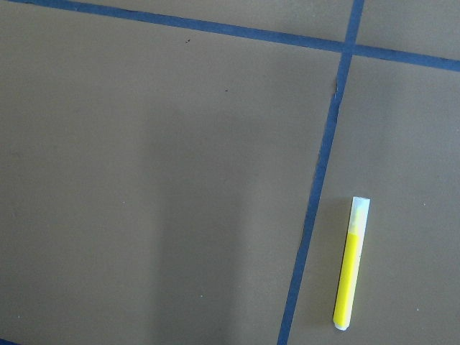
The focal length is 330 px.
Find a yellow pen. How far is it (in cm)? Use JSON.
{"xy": [360, 205], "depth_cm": 32.8}
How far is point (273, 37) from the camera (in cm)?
33.2
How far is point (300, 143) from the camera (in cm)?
33.5
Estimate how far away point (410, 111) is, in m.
0.319
